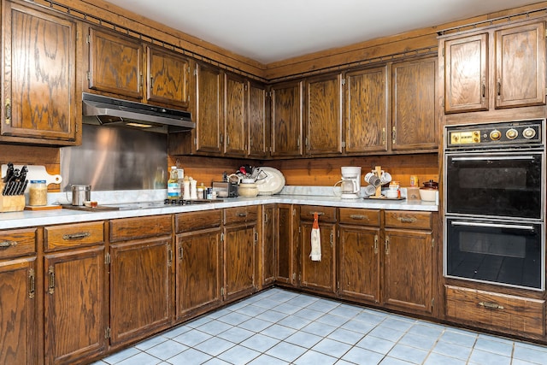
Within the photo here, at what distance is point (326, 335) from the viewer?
274cm

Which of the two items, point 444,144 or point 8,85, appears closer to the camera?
point 8,85

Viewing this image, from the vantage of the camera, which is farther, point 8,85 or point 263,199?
point 263,199

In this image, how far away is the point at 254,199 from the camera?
3.68 m

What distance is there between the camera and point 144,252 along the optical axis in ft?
8.59

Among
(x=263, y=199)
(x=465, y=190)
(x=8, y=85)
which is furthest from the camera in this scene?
(x=263, y=199)

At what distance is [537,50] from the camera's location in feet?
8.48

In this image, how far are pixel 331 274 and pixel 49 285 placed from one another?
2.34m

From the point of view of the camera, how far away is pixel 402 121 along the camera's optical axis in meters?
3.50

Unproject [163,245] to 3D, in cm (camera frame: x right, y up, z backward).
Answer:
(-83, -48, -275)

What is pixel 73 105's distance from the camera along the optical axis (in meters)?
2.58

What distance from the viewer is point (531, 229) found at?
2.58 meters

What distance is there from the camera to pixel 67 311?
2.19 meters

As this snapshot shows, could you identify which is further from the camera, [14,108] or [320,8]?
[320,8]

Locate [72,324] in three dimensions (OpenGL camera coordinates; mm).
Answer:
(-1223, -862, -2215)

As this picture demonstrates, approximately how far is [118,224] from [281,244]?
6.06 feet

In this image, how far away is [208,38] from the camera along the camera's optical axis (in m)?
3.70

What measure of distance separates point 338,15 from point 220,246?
228 centimetres

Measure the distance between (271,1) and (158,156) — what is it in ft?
5.69

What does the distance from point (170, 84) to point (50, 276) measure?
1.86m

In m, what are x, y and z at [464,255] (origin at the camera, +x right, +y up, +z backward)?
(1.49, -0.57, -2.85)

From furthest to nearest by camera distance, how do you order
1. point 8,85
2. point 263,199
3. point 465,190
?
point 263,199, point 465,190, point 8,85

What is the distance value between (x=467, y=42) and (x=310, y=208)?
195 centimetres
